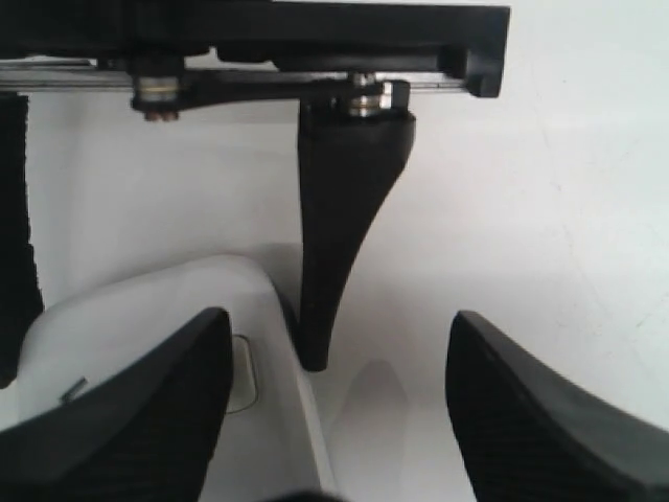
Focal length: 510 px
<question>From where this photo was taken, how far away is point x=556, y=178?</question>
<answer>16.2 centimetres or so.</answer>
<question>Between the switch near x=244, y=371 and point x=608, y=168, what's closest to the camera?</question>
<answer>The closer one is the switch near x=244, y=371.</answer>
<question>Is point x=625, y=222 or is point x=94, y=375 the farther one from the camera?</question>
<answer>point x=625, y=222</answer>
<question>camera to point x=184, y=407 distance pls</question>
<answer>Close to 8.9 centimetres.</answer>
